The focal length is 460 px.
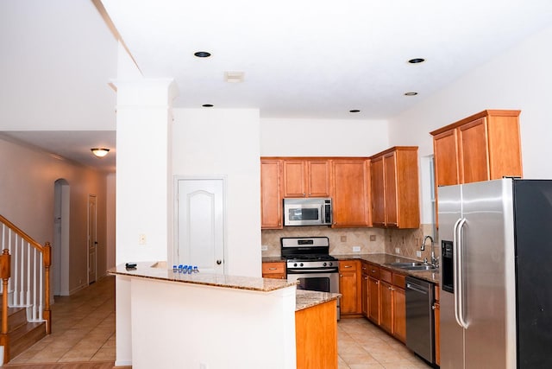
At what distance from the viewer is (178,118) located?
615 centimetres

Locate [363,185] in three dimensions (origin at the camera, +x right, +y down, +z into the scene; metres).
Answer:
(1.32, 0.01, 6.86)

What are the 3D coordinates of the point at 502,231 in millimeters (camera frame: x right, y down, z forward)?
(1554, 320, 3123)

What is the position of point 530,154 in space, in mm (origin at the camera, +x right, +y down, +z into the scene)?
(2128, -252, 3801)

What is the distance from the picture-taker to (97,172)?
11.6 metres

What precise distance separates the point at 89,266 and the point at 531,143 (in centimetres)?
983

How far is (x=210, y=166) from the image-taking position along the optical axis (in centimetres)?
618

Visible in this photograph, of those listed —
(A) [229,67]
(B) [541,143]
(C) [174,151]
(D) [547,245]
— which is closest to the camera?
(D) [547,245]

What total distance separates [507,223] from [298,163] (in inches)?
152

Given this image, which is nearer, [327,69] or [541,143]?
[541,143]

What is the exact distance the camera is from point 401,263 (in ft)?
19.0

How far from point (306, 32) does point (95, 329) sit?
16.4 ft

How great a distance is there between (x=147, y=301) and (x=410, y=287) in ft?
8.83

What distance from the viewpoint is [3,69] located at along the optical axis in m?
6.59

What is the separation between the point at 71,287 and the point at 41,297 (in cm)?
320

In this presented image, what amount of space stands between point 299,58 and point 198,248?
3.04 meters

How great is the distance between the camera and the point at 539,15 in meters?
3.34

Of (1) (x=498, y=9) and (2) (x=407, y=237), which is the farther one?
(2) (x=407, y=237)

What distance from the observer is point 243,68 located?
14.6 ft

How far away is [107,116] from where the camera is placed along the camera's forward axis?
21.4ft

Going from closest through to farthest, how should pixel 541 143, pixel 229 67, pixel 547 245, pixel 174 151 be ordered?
1. pixel 547 245
2. pixel 541 143
3. pixel 229 67
4. pixel 174 151

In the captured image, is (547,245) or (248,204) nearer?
(547,245)

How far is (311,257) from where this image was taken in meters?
6.58
